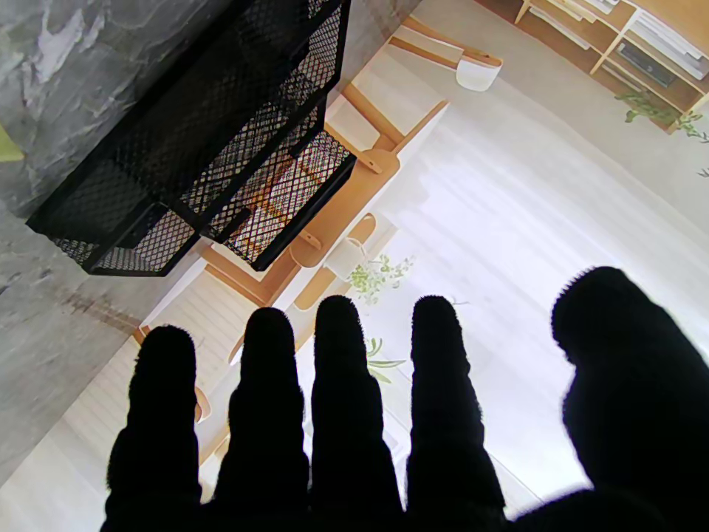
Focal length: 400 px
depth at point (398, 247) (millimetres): 480
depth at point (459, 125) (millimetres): 491
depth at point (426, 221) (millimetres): 479
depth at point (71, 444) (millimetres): 517
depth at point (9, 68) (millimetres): 143
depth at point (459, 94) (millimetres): 497
